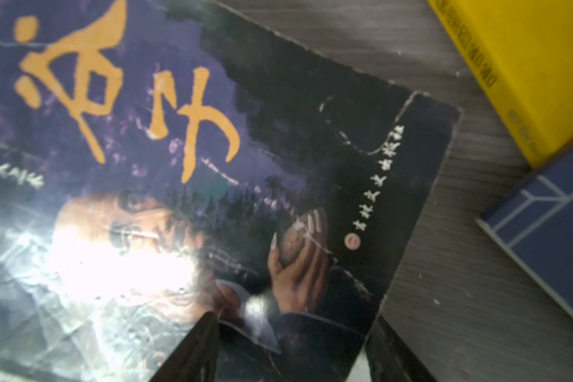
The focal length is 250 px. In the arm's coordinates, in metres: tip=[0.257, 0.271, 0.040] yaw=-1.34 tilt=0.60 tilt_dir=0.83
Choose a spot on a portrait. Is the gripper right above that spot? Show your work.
Portrait: at (150, 171)
Going straight down, the gripper lands at: (288, 325)
Offset right in the image ≈ -0.040 m
Offset up in the image ≈ 0.054 m
Image right, in the arm's axes = (cos(yaw), sin(yaw)) = (cos(-1.34), sin(-1.34)) = (0.229, -0.973)
Image up, in the arm's axes = (-sin(yaw), cos(yaw)) = (0.973, 0.229)
Move = offset right × image right + offset up × image up = -0.040 × (0.229, -0.973) + 0.054 × (0.973, 0.229) = (0.043, 0.051) m
Target = tip + move = (0.257, 0.271) + (0.043, 0.051) = (0.300, 0.322) m
Length of the move = √(0.043² + 0.051²) = 0.067 m
Lined up (within 0.02 m)? 0.067 ≥ 0.02, so no
